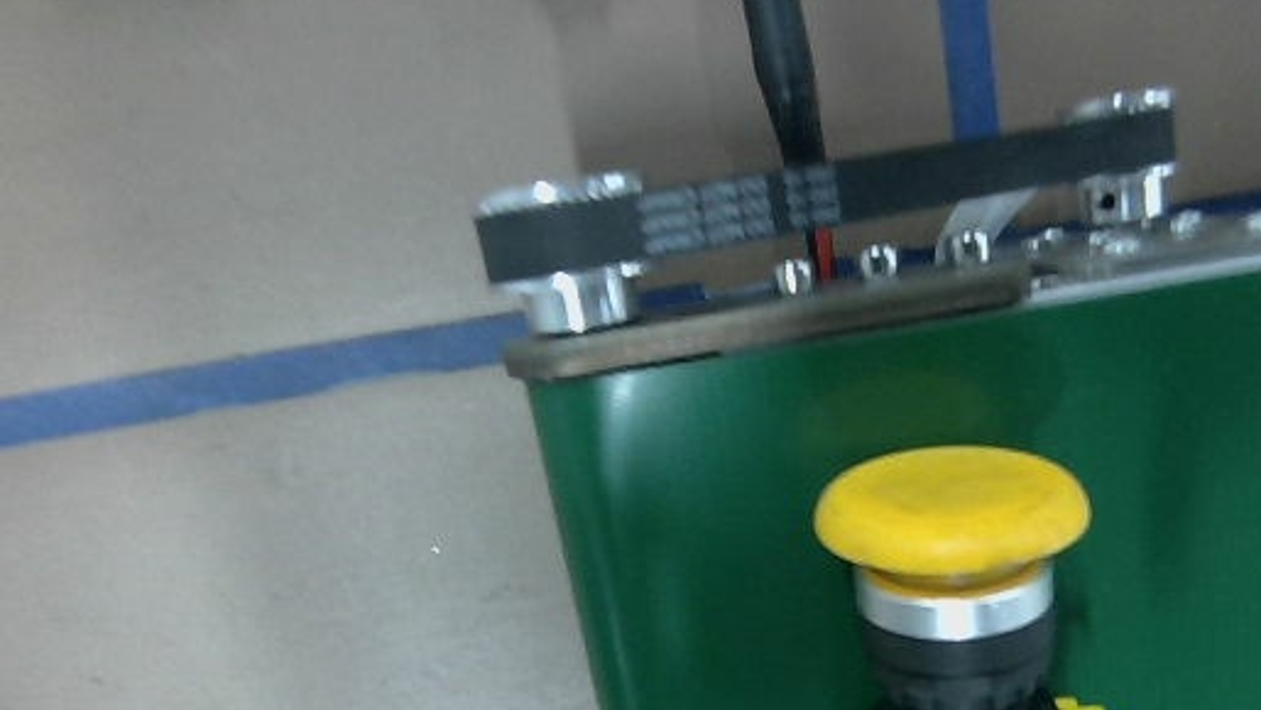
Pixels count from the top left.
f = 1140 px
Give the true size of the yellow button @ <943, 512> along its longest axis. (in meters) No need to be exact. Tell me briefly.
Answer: From one end to the other, the yellow button @ <943, 512> is roughly 0.04 m.
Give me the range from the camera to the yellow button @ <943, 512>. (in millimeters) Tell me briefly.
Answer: The distance from the camera to the yellow button @ <943, 512> is 162 mm.
